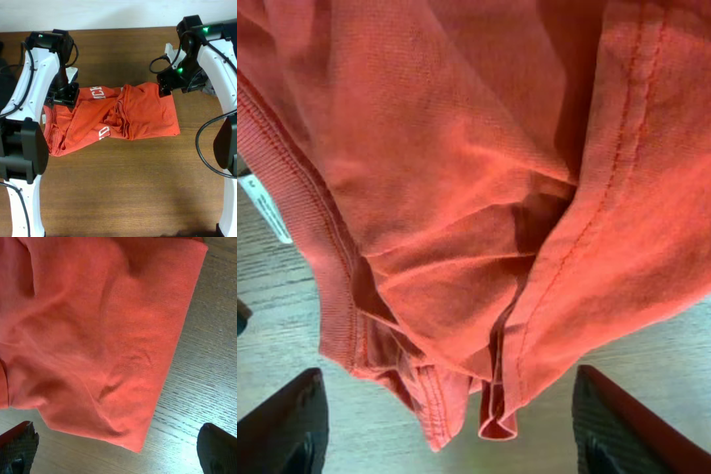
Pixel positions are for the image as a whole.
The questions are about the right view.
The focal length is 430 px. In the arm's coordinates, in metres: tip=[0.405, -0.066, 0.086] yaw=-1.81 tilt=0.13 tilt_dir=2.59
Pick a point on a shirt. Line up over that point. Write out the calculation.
Shirt: at (465, 264)
Where the gripper would land: (456, 244)
Gap right in the picture ~ 0.003 m
Gap up in the picture ~ -0.008 m
Picture right, in the arm's axes = (cos(yaw), sin(yaw)) = (cos(-1.81), sin(-1.81)) = (-0.237, -0.972)
Picture up, in the arm's axes = (-sin(yaw), cos(yaw)) = (0.972, -0.237)
Move = gap right * picture right + gap up * picture up = 0.003 * (-0.237, -0.972) + (-0.008) * (0.972, -0.237) = (-0.008, -0.001) m
Target = tip + move = (0.405, -0.066) + (-0.008, -0.001) = (0.397, -0.067) m
Length of the move = sqrt((-0.008)**2 + (-0.001)**2) = 0.008 m
Lined up before moving (within 0.02 m)? 0.008 < 0.02, so yes
